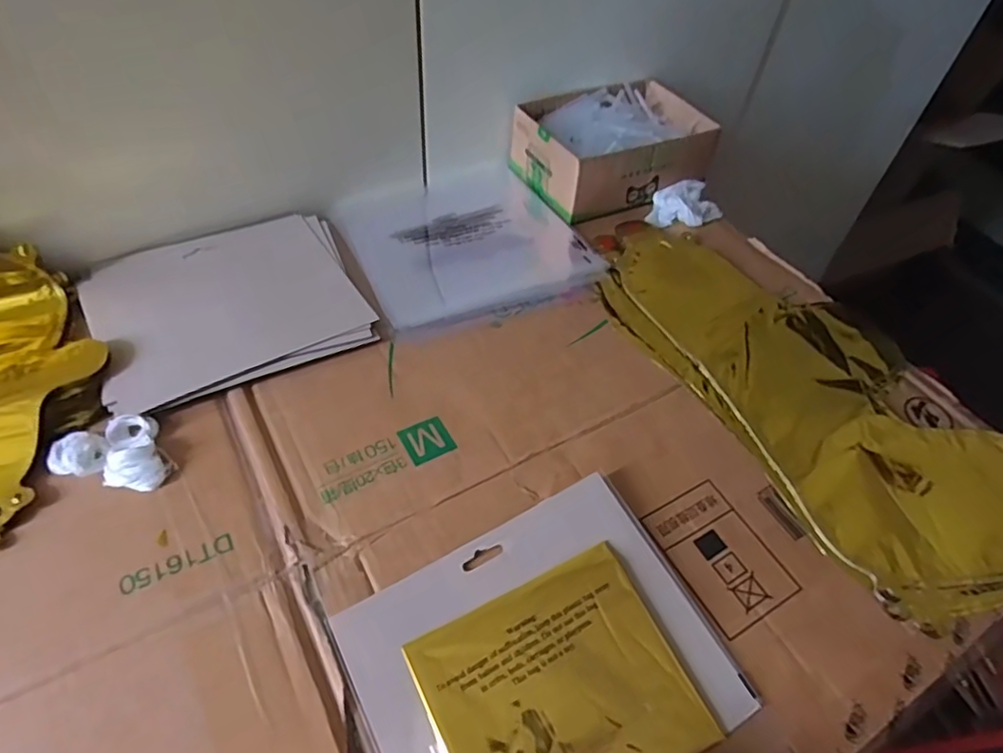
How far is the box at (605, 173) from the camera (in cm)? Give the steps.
Endpoints: (511, 169), (719, 126)
Actual size ≈ 22.8 cm
Size in the image = √((719 − 511)² + (169 − 126)²) = 212 px
Focal length ≈ 600 px
Distance from the camera = focal length × actual size ÷ size in the image = 600 × 22.8 ÷ 212 = 64.5 cm
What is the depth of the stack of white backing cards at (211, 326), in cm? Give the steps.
Endpoints: (102, 404), (377, 314)
Actual size ≈ 23.7 cm
Size in the image = √((377 − 102)² + (404 − 314)²) = 289 px
Distance from the camera = focal length × actual size ÷ size in the image = 600 × 23.7 ÷ 289 = 49.2 cm
